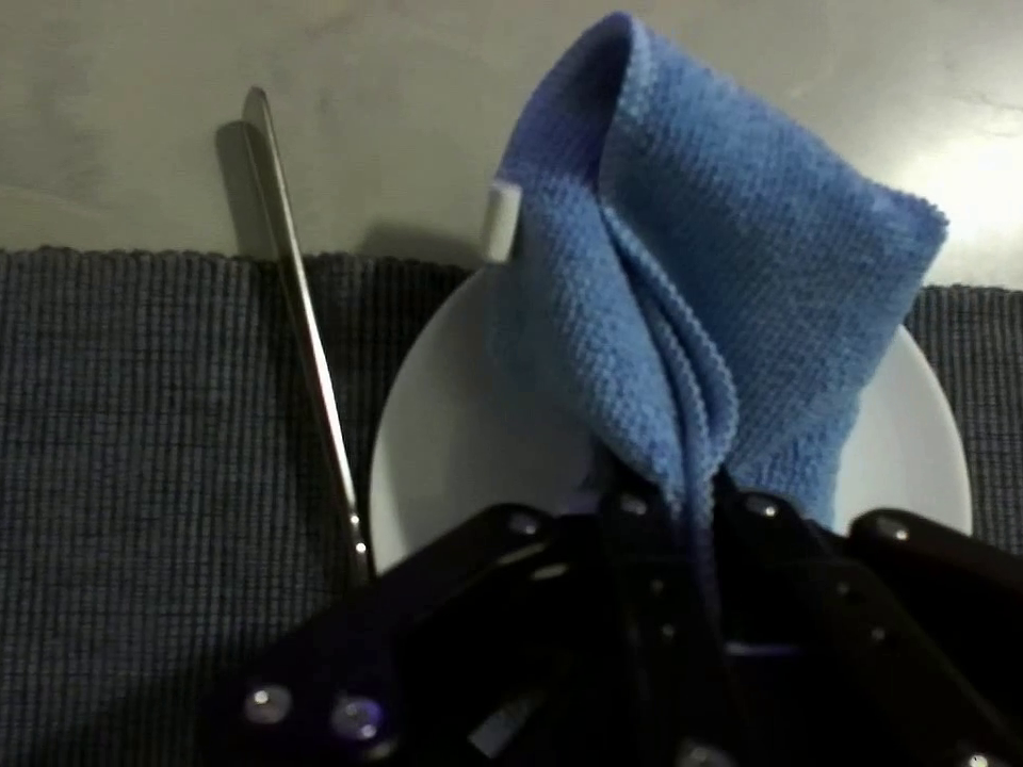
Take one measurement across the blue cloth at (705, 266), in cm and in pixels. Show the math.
Actual size ≈ 6.6 cm
Edge pixels: (598, 438), (795, 124)
Apparent size = √((795 − 598)² + (438 − 124)²) = 371 px
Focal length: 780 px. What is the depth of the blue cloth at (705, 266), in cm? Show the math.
Distance = focal length × actual size / apparent size = 780 × 6.6 / 371 = 13.9 cm
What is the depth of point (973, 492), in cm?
19.7
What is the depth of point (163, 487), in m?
0.180
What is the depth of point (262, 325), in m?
0.186
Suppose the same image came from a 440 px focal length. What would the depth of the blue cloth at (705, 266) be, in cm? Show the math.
Distance = focal length × actual size / apparent size = 440 × 6.6 / 371 = 7.8 cm
